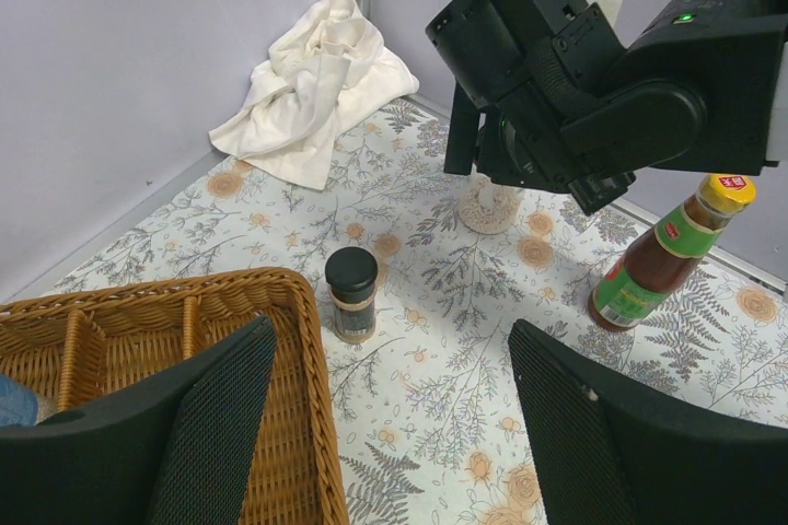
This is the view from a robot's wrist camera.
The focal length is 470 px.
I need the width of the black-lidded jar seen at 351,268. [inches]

Best guess: 1.3 inches.

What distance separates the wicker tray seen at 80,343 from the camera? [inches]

Roughly 14.5 inches from the viewpoint.

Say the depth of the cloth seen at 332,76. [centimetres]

50.4 centimetres, roughly.

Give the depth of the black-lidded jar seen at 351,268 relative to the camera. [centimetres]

Approximately 36.5 centimetres.

